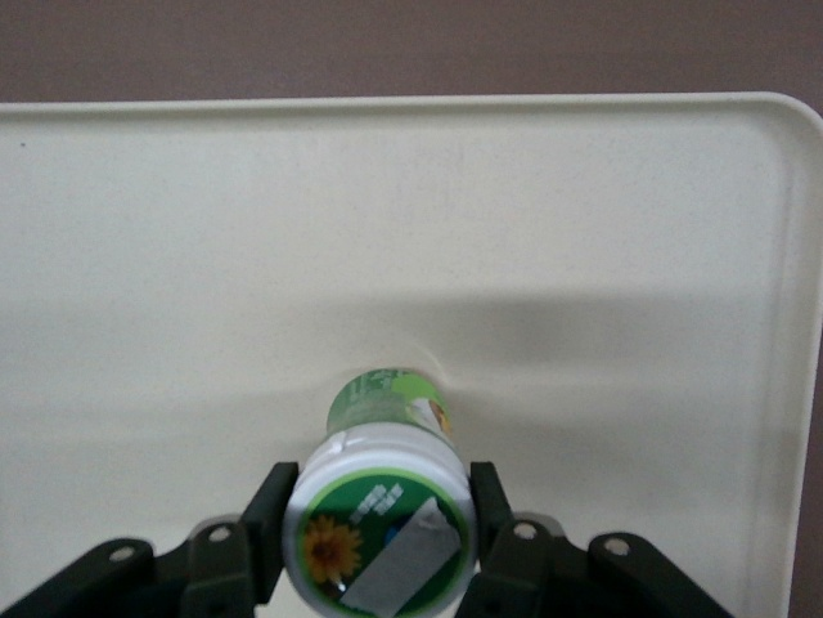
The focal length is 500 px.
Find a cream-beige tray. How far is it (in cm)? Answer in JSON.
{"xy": [386, 232], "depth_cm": 20.3}
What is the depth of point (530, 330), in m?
0.210
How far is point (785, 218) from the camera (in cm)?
20.2
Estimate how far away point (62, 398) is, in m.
0.214
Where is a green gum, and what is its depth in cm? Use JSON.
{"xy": [381, 515], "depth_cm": 12.6}
